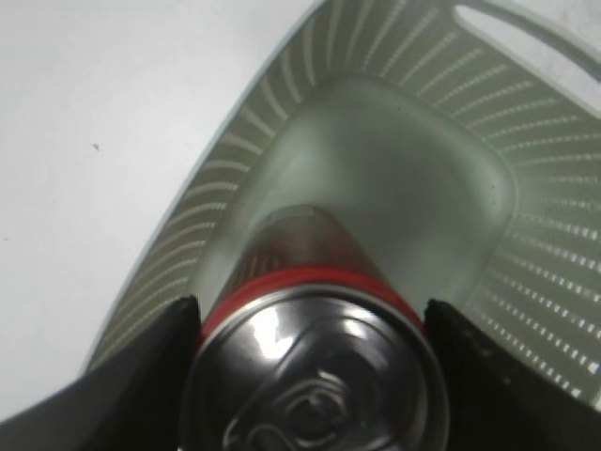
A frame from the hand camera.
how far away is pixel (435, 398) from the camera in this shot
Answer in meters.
0.092 metres

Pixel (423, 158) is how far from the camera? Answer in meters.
0.223 metres

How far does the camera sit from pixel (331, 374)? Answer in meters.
0.086 metres

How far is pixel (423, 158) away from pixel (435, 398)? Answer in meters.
0.149 metres

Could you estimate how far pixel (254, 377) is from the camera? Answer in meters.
0.088 metres

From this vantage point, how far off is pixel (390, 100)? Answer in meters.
0.215 metres

